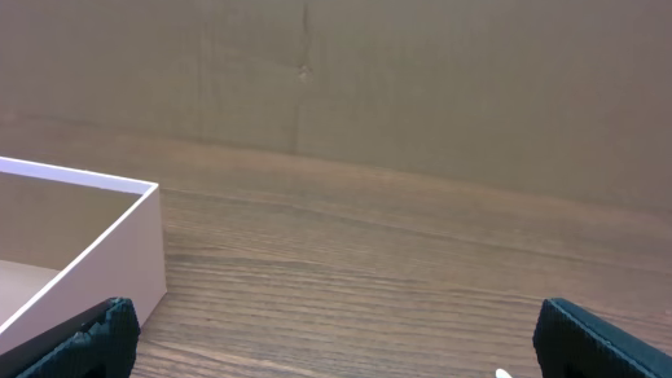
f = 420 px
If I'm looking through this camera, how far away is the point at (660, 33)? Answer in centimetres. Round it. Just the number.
52
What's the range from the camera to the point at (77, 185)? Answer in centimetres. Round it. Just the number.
31
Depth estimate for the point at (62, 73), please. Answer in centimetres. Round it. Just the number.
61
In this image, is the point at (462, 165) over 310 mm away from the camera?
Yes
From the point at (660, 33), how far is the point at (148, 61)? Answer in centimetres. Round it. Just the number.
68
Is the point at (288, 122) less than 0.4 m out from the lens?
No
